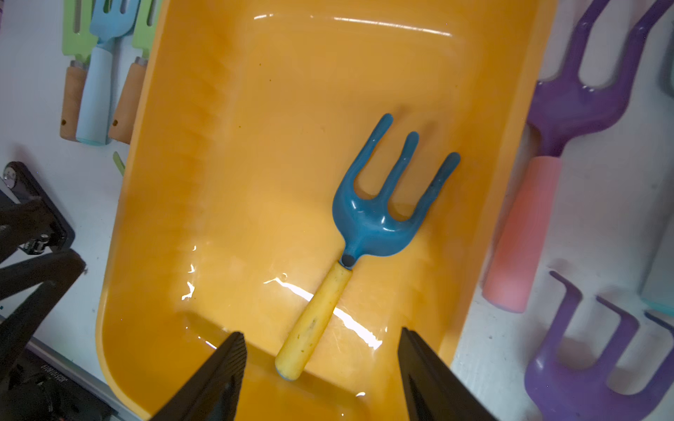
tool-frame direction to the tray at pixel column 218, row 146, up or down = Up.
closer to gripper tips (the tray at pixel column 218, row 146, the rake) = The rake.
